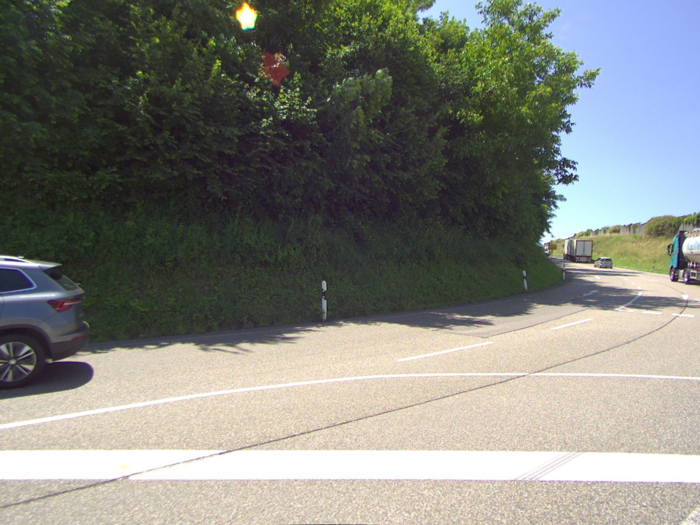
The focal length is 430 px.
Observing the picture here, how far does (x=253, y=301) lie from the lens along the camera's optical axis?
37.6 feet

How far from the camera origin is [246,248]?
12.4 m

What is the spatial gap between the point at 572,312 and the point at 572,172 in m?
11.6

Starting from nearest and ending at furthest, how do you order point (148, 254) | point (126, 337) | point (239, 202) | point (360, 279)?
point (126, 337), point (148, 254), point (239, 202), point (360, 279)

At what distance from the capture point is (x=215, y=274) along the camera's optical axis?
38.1ft

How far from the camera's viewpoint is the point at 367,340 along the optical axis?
8.50 m

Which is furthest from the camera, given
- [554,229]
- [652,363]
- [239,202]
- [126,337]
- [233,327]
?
[554,229]

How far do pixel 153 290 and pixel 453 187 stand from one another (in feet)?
52.8

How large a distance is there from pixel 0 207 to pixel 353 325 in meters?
8.62

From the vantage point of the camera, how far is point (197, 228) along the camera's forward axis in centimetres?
1183

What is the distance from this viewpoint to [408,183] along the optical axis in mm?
18450

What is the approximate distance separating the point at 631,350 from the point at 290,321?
7.20m

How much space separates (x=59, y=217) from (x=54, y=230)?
0.34 m

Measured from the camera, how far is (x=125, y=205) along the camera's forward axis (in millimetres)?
11909

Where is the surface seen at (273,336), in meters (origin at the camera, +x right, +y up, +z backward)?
(-1.59, -1.47, -8.87)

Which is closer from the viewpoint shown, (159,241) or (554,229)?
(159,241)

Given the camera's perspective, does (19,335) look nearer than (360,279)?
Yes

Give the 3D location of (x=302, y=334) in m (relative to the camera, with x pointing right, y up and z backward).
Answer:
(-1.03, -1.47, -9.15)

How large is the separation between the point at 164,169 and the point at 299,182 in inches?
186

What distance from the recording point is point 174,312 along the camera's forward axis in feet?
33.2

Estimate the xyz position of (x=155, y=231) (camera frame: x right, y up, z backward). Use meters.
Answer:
(-5.09, 0.79, -11.08)

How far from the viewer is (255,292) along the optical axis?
39.0ft
